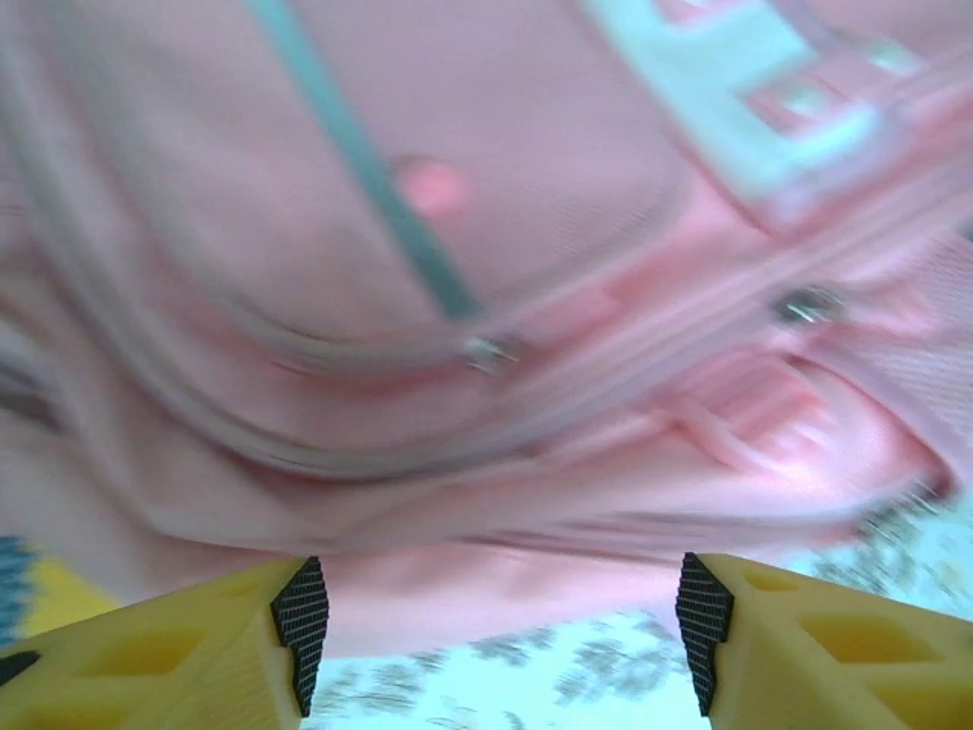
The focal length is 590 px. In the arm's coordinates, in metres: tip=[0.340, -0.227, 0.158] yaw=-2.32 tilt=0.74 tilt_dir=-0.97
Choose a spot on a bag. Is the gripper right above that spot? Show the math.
Bag: pixel (491, 304)
Where the gripper would land: (457, 561)
Error right in the image: about 0.007 m
Error up in the image: about 0.065 m
Image right, in the arm's axes = (cos(yaw), sin(yaw)) = (cos(-2.32), sin(-2.32)) = (-0.681, -0.732)
Image up, in the arm's axes = (-sin(yaw), cos(yaw)) = (0.732, -0.681)
Move = error right * image right + error up * image up = 0.007 * (-0.681, -0.732) + 0.065 * (0.732, -0.681) = (0.043, -0.049) m
Target = tip + move = (0.340, -0.227) + (0.043, -0.049) = (0.383, -0.276) m
Distance to move = sqrt(0.043^2 + (-0.049)^2) = 0.065 m
Lined up (within 0.02 m)? 0.065 >= 0.02, so no
